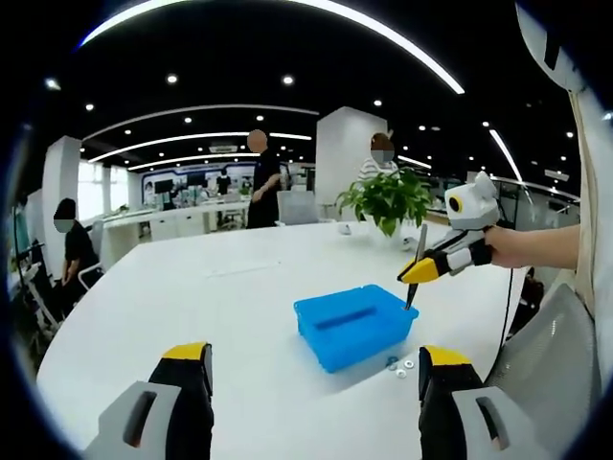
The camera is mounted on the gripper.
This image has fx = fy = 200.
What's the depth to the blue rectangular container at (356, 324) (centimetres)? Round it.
Maybe 34 centimetres.

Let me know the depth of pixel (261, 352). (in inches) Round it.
Its depth is about 11 inches.

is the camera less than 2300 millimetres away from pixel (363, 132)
No.

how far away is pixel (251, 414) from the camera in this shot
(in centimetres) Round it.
About 16 centimetres from the camera.

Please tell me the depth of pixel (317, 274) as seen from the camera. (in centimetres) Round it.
Maybe 55 centimetres.

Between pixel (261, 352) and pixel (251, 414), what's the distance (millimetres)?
About 110 millimetres.

